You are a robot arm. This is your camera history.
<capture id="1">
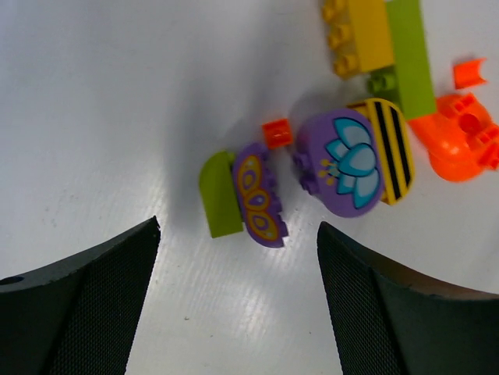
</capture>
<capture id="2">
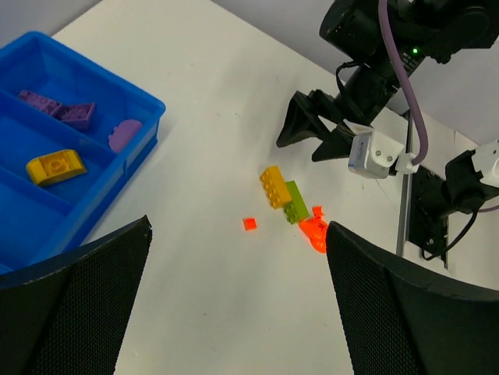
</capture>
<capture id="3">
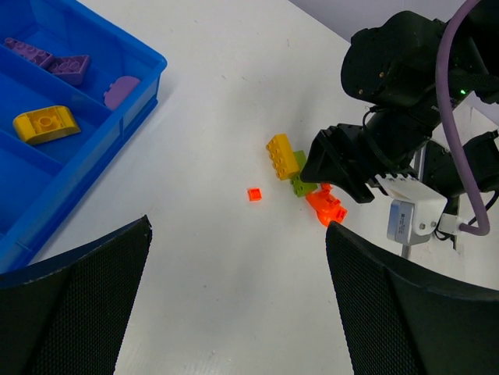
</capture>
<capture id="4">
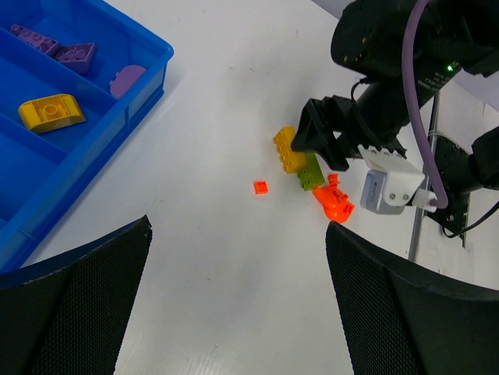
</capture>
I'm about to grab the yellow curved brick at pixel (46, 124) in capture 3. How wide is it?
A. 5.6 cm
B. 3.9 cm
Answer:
B. 3.9 cm
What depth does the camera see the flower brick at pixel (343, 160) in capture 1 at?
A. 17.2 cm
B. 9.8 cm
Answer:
A. 17.2 cm
